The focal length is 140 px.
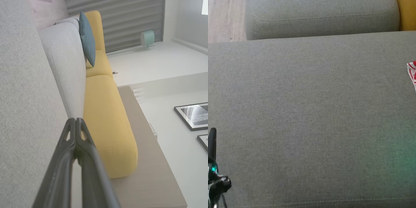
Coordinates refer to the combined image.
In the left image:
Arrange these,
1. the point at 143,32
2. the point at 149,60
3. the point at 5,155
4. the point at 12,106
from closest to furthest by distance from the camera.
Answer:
the point at 5,155 → the point at 12,106 → the point at 149,60 → the point at 143,32

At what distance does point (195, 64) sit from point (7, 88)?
2.694 m

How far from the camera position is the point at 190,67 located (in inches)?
90.91

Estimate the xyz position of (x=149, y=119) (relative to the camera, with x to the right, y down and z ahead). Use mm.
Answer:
(544, 195, 1870)

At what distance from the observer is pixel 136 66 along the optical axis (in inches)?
103.21

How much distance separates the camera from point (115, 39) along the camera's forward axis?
362.0cm

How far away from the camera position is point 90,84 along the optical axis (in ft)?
5.055

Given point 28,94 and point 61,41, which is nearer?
point 28,94

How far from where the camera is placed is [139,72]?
7.836 feet

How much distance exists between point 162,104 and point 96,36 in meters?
1.684

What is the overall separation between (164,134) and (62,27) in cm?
144.4

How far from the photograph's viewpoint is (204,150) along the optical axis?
145.2 centimetres

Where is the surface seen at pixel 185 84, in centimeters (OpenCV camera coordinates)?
(109.1, -26.9, 217.6)

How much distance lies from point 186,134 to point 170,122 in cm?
21.3

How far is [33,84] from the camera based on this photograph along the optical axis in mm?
260

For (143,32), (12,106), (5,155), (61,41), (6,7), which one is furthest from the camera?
(143,32)

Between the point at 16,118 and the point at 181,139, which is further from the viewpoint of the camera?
the point at 181,139

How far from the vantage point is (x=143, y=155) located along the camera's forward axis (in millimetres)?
1125

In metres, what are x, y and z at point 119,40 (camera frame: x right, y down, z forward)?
(0.356, -1.558, 3.641)

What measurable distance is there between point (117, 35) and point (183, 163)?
10.282ft

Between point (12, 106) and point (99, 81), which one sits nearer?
point (12, 106)

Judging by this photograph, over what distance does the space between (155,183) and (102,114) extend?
561 millimetres

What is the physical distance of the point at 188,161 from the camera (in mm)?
1370
